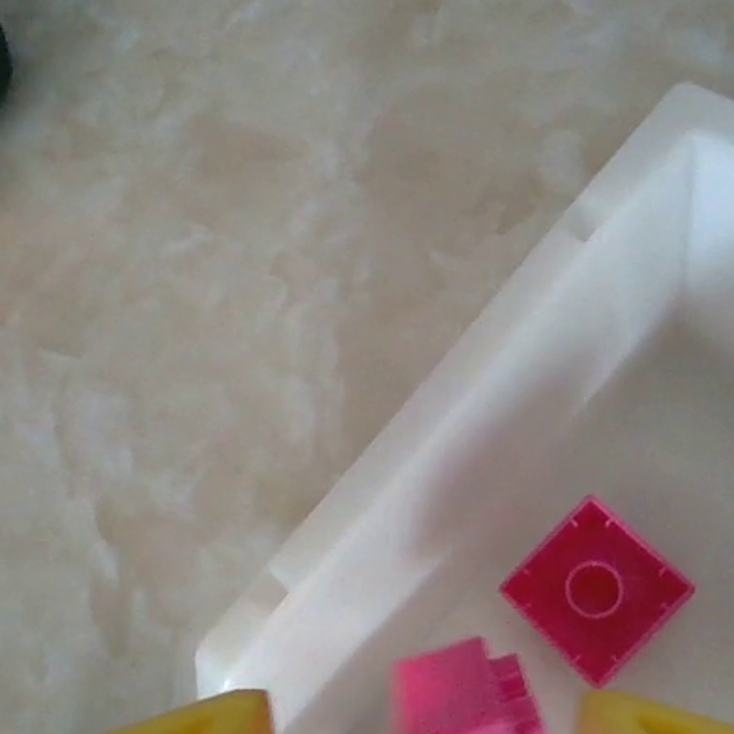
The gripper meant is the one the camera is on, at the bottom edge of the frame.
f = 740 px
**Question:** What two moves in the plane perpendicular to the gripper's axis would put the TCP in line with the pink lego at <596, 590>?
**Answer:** 4.0 cm right / 3.0 cm down

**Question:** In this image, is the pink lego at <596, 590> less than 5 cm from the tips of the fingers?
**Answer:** nope

